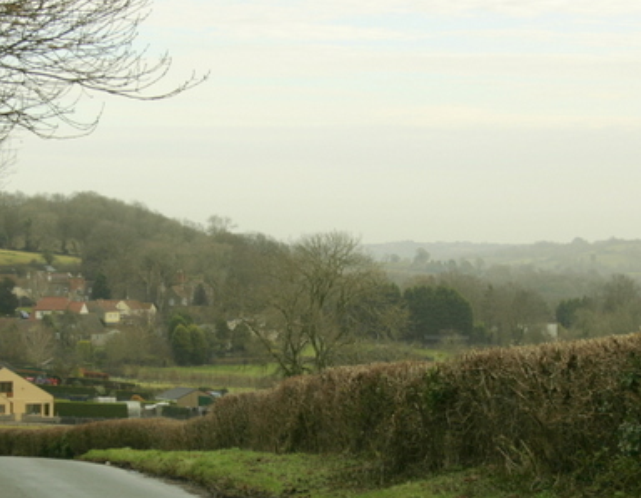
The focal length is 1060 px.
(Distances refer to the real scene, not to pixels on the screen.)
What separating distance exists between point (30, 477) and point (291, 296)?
2790cm

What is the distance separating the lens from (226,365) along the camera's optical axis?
62.4 meters

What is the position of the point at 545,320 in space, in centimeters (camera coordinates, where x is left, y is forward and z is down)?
(-610, 2893, 194)

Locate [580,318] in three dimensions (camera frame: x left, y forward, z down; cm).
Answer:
(-499, 2049, 134)

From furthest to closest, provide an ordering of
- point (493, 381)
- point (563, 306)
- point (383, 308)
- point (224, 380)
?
1. point (224, 380)
2. point (383, 308)
3. point (563, 306)
4. point (493, 381)

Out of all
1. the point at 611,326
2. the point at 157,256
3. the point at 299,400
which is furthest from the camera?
the point at 157,256

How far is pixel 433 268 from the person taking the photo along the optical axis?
73.1 m

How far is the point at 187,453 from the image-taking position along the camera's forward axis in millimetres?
24781

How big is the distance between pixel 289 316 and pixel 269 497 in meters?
32.8

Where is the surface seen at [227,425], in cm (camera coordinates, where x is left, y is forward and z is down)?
(242, 2736, 460)

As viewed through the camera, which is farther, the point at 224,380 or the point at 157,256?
the point at 157,256

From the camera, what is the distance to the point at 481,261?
7050cm

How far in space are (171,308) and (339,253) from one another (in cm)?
2447

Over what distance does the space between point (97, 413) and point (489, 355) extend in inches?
2024

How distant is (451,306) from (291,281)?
11130 mm

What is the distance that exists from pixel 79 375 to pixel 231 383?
17.0m

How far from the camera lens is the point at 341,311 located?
49488 mm

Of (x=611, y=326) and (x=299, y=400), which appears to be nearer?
(x=611, y=326)

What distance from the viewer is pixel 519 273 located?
4715 cm

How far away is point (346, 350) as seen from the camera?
4704 centimetres

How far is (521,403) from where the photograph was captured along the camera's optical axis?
42.4 ft

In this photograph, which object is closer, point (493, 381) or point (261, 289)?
point (493, 381)

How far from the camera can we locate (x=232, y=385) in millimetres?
57527
